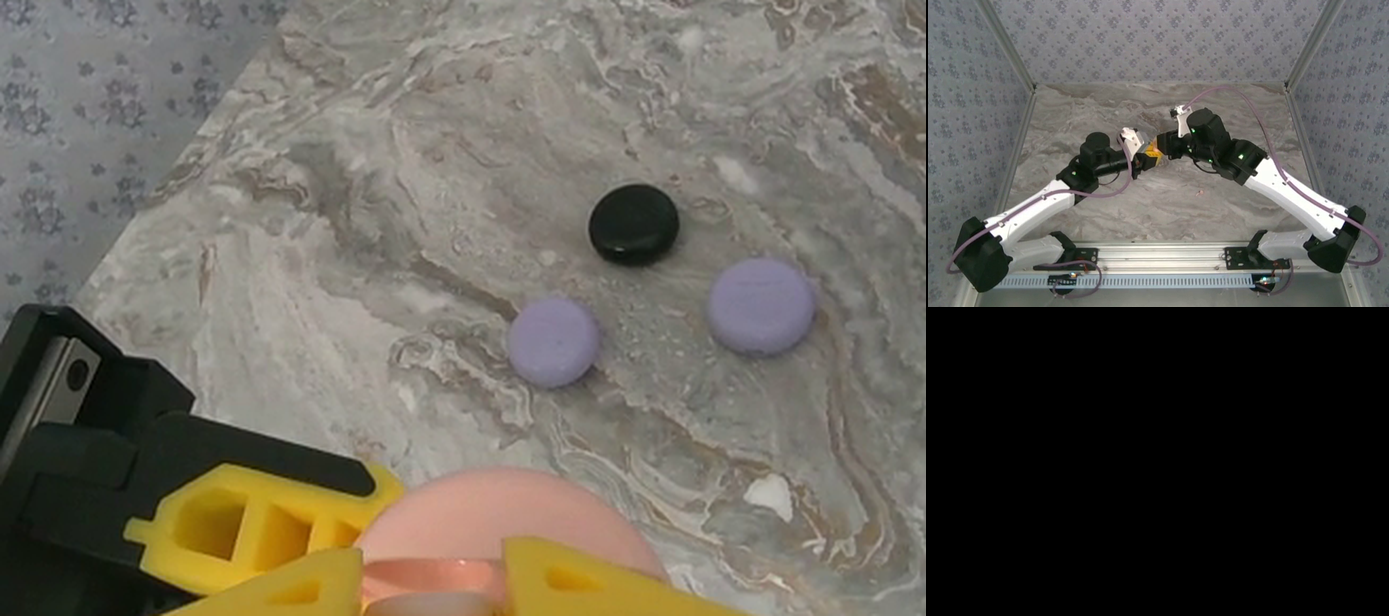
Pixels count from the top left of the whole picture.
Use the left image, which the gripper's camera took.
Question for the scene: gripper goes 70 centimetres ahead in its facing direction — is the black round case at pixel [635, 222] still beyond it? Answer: no
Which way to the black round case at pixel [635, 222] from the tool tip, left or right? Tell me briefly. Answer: Relative to my fingers, the black round case at pixel [635, 222] is on my right.
